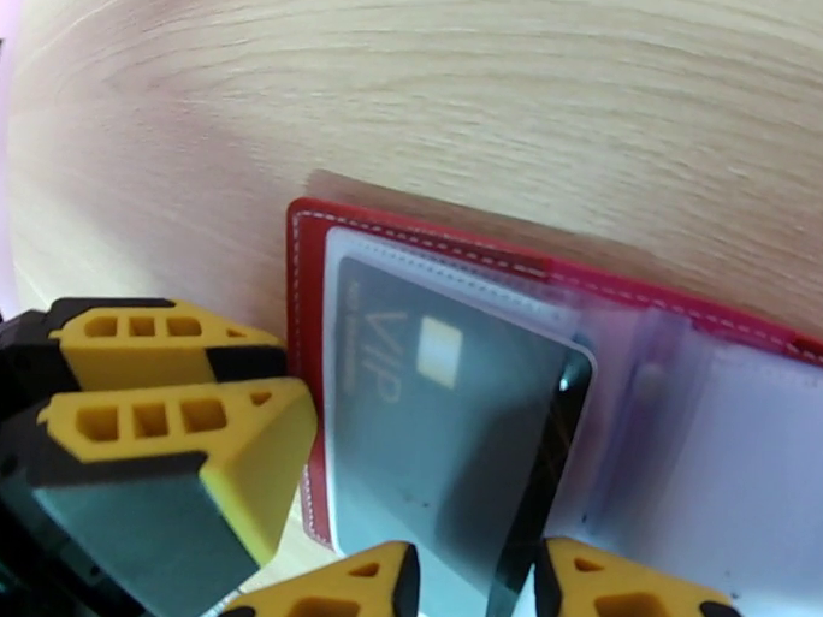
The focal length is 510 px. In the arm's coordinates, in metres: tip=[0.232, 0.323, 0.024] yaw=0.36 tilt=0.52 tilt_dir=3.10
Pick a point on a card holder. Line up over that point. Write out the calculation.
Card holder: at (746, 458)
Going straight down, the gripper lands at: (495, 543)
Gap right in the image ≈ 0.043 m
Gap up in the image ≈ 0.027 m
Image right, in the arm's axes = (cos(yaw), sin(yaw)) = (cos(0.36), sin(0.36)) = (0.936, 0.352)
Image up, in the arm's axes = (-sin(yaw), cos(yaw)) = (-0.352, 0.936)
Move = gap right · image right + gap up · image up = 0.043 · (0.936, 0.352) + 0.027 · (-0.352, 0.936) = (0.031, 0.040) m
New position = tip + move = (0.232, 0.323) + (0.031, 0.040) = (0.263, 0.363) m
Length of the move = √(0.031² + 0.040²) = 0.051 m
Lined up before moving (within 0.02 m)? 0.051 ≥ 0.02, so no
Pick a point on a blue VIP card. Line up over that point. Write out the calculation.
Blue VIP card: at (459, 404)
Going straight down, the gripper lands at: (495, 543)
Gap right in the image ≈ -0.008 m
Gap up in the image ≈ 0.030 m
Image right, in the arm's axes = (cos(yaw), sin(yaw)) = (cos(0.36), sin(0.36)) = (0.936, 0.352)
Image up, in the arm's axes = (-sin(yaw), cos(yaw)) = (-0.352, 0.936)
Move = gap right · image right + gap up · image up = -0.008 · (0.936, 0.352) + 0.030 · (-0.352, 0.936) = (-0.018, 0.025) m
New position = tip + move = (0.232, 0.323) + (-0.018, 0.025) = (0.214, 0.348) m
Length of the move = √((-0.018)² + 0.025²) = 0.031 m
Lined up before moving (within 0.02 m)? 0.031 ≥ 0.02, so no
